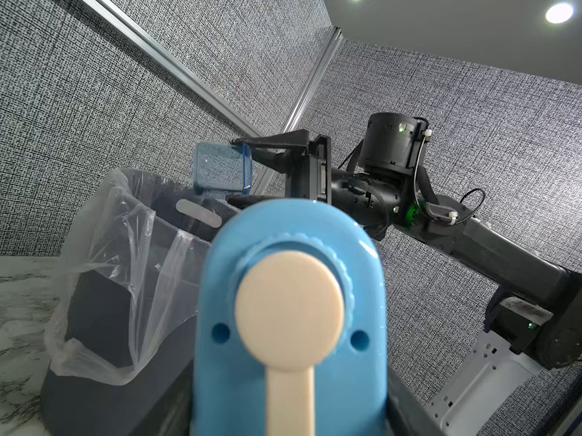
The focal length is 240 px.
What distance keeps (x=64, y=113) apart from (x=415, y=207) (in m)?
0.611

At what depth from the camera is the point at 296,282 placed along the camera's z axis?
0.199ft

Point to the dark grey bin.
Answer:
(96,302)

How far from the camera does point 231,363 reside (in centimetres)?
6.8

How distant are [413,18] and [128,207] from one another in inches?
32.71

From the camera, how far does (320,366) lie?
69 mm

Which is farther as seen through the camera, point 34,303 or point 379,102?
point 379,102

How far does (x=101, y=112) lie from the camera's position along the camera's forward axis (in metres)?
0.484

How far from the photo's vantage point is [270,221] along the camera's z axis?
0.071m

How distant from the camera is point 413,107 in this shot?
76.0 cm

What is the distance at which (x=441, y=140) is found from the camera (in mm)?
717

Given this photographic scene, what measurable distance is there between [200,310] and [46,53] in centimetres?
57.0

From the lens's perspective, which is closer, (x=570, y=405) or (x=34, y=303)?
(x=34, y=303)

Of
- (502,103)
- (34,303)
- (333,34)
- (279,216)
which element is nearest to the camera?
(279,216)

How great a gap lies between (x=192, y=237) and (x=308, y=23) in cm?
84.8

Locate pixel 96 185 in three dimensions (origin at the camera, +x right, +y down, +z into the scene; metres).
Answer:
(-0.435, -0.068, 0.530)

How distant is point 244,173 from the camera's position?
0.233 meters

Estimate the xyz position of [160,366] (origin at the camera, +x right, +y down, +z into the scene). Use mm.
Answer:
(-146, 155, 263)

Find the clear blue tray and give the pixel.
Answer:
(222, 166)
